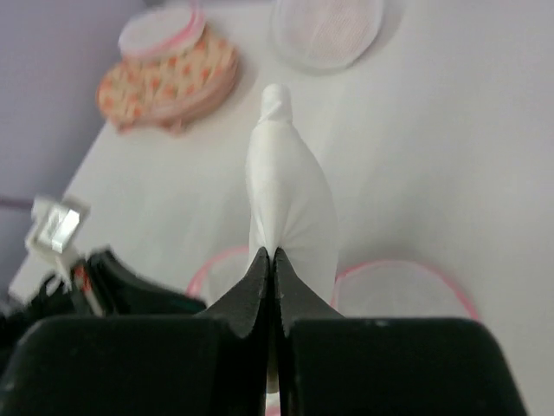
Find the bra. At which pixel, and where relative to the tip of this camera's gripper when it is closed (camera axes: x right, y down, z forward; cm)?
[290, 191], offset (0.9, -2.9, 1.4)

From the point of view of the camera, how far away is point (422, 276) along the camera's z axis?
369mm

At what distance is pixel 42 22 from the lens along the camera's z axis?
62.8 centimetres

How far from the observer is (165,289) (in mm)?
344

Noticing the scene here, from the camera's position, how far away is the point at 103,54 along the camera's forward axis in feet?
2.420

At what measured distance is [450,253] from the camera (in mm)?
367

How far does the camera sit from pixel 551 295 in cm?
32.0

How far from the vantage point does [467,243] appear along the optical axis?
365mm

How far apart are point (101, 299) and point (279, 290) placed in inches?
10.40

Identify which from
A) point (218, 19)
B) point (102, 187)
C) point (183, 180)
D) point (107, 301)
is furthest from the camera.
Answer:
point (218, 19)

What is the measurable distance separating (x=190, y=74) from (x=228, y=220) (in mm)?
272

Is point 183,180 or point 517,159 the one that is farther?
point 183,180

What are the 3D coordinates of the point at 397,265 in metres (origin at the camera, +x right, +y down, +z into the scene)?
(0.139, 0.064, 0.383)

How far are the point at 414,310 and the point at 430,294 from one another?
0.025 m

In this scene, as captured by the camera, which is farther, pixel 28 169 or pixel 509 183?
pixel 28 169

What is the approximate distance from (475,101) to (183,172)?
439 mm

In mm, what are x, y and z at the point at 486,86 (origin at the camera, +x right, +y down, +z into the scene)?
(269, -156, 426)

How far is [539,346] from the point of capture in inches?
12.20
